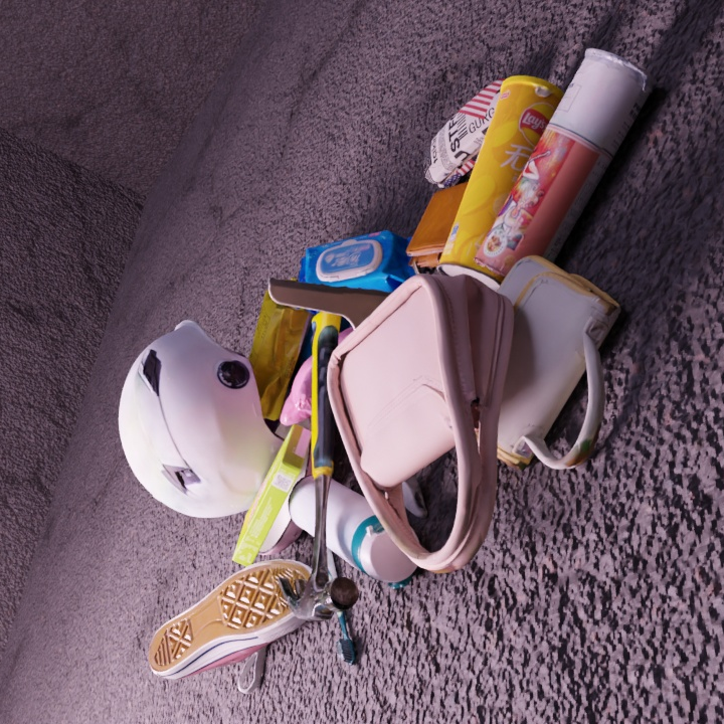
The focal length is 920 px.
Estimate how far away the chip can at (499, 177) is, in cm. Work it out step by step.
Edge pixels: (534, 76), (470, 276)
True size parallel to the image plane ≈ 21.5 cm
Size in the image = sqrt((534 - 470)^2 + (276 - 76)^2) = 210 px
Depth = focal length * true size / size in the image = 920 * 21.5 / 210 = 94.2 cm
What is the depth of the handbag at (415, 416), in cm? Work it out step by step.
Edge pixels: (445, 275), (415, 565)
True size parallel to the image plane ≈ 24.6 cm
Size in the image = sqrt((445 - 415)^2 + (565 - 275)^2) = 292 px
Depth = focal length * true size / size in the image = 920 * 24.6 / 292 = 77.5 cm
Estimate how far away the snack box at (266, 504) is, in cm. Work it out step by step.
Edge pixels: (307, 429), (239, 565)
True size parallel to the image plane ≈ 17.6 cm
Size in the image = sqrt((307 - 239)^2 + (565 - 429)^2) = 152 px
Depth = focal length * true size / size in the image = 920 * 17.6 / 152 = 106.5 cm
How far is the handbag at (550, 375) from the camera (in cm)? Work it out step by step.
Edge pixels: (555, 264), (553, 468)
True size parallel to the image plane ≈ 17.1 cm
Size in the image = sqrt((555 - 553)^2 + (468 - 264)^2) = 204 px
Depth = focal length * true size / size in the image = 920 * 17.1 / 204 = 77.1 cm
